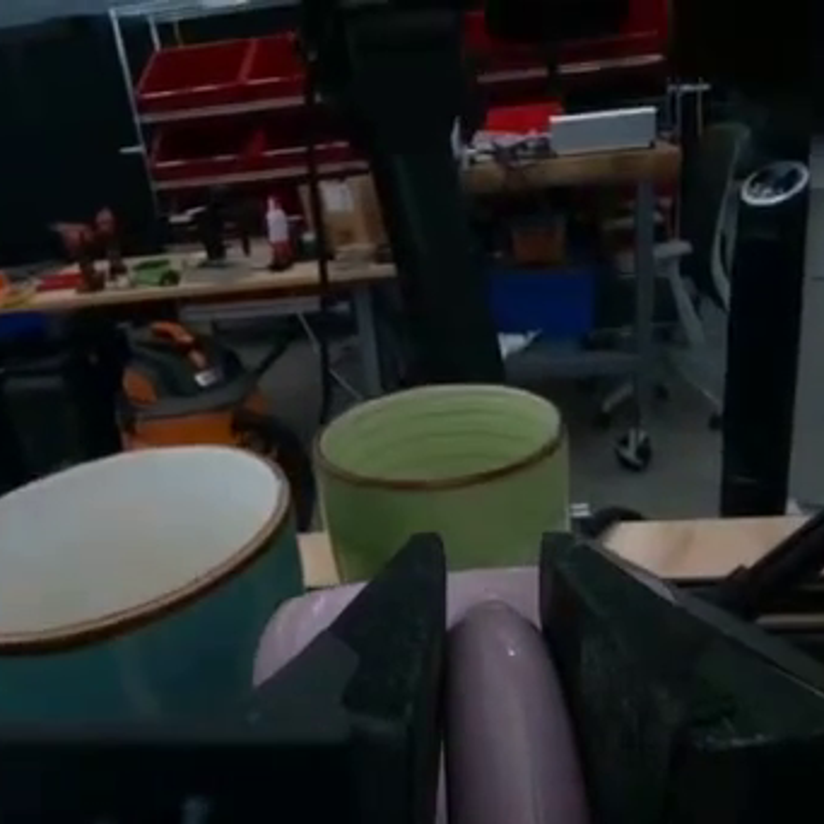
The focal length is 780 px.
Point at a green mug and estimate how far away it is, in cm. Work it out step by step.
Position in the image: (439, 458)
Edge pixels: (321, 490), (568, 466)
Size in the image = sqrt((568 - 321)**2 + (490 - 466)**2) = 248 px
Actual size ~ 8.1 cm
Distance from the camera = focal length * actual size / size in the image = 780 * 8.1 / 248 = 25.5 cm
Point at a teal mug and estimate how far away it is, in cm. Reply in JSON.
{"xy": [92, 598], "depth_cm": 17.0}
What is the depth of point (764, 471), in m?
1.588
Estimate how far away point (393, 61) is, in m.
0.415
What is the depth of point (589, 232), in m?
2.803
